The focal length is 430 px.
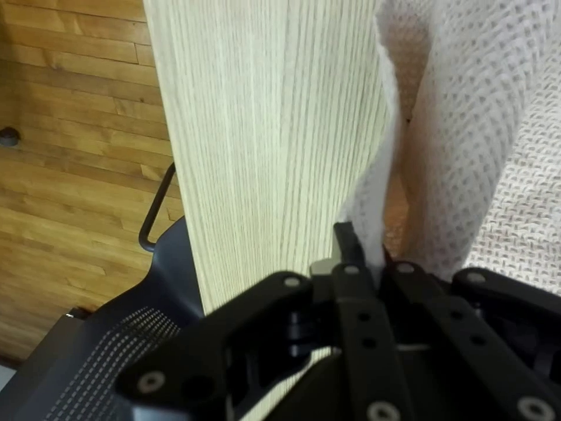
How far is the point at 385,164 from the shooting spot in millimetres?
149

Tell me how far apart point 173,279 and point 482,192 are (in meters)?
0.892

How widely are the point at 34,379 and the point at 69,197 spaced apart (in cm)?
84.3

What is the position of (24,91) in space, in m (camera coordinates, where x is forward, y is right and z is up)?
(1.344, -0.814, 0.378)

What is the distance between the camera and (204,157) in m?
0.349

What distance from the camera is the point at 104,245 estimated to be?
69.48 inches

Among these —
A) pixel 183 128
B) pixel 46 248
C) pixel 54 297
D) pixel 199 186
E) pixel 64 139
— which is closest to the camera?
pixel 183 128

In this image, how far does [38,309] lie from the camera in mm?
2314

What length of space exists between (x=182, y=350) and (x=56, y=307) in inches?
98.11

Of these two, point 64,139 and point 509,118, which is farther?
point 64,139

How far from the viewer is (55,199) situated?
165.8 cm

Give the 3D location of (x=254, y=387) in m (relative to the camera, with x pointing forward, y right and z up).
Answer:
(0.109, -0.007, -0.045)

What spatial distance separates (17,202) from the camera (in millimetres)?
1741

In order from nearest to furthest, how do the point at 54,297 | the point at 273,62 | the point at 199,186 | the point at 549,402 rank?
1. the point at 549,402
2. the point at 273,62
3. the point at 199,186
4. the point at 54,297

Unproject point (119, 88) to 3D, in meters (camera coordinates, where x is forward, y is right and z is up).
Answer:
(1.229, -0.467, 0.355)

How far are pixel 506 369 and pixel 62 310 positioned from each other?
8.264 feet

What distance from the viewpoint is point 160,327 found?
3.098 feet

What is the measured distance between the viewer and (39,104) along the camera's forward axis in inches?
53.67

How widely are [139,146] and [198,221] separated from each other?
104.8 cm

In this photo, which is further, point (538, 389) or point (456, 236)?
point (456, 236)

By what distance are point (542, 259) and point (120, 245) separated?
67.25 inches

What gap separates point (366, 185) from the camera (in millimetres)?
151

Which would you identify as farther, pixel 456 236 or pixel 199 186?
pixel 199 186
